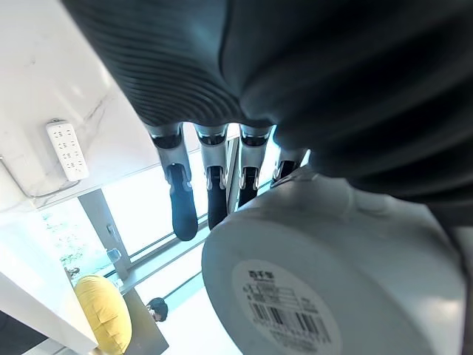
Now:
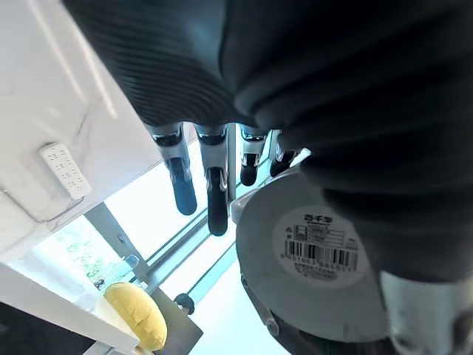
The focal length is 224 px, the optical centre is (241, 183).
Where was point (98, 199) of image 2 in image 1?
[96, 185]
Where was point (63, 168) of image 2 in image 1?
[66, 148]
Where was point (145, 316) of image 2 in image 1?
[112, 317]
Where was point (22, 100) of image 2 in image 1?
[41, 73]
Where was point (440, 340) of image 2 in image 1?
out of view
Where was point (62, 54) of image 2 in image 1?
hidden
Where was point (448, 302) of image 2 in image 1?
out of view
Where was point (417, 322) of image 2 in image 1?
out of view
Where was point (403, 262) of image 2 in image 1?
on the gripper
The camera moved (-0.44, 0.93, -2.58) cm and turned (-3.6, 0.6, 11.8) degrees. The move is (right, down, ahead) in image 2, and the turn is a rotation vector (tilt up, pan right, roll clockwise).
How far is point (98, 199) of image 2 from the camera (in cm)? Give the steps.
Same point in image 1: (96, 185)
Lens distortion: small
Without the rotation = (96, 185) rotated by (3.6, -0.6, -11.8) degrees = (95, 201)
Shift in x = 95 − 98 = -3 px, too small to triangulate
Estimated depth ≈ 97.7 cm
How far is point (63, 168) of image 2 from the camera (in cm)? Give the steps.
Same point in image 1: (66, 148)
Lens distortion: small
Without the rotation = (66, 148) rotated by (3.6, -0.6, -11.8) degrees = (56, 171)
Shift in x = 56 − 63 = -7 px, too small to triangulate
Estimated depth ≈ 76.8 cm
